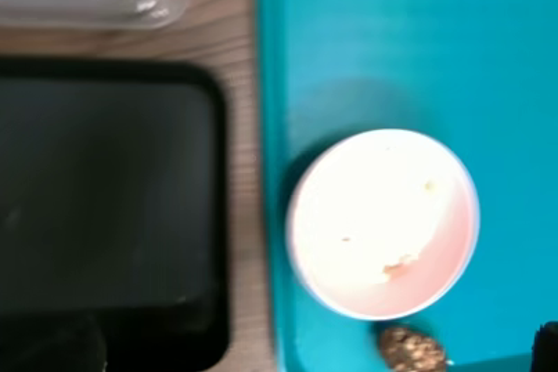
the small brown food scrap left-right relation to gripper:
right
fingers-to-teal tray located at [467, 35] vertical offset, tool frame (centimeters; count down as positive):
-2.4
wrist frame vert delta from the gripper axis to the small brown food scrap (centimeters; use signs: + is down):
18.1
the black tray located at [51, 156] left-right relation to gripper:
left
the teal tray located at [467, 35] sideways distance from gripper (centimeters; count right as positive):
10.6
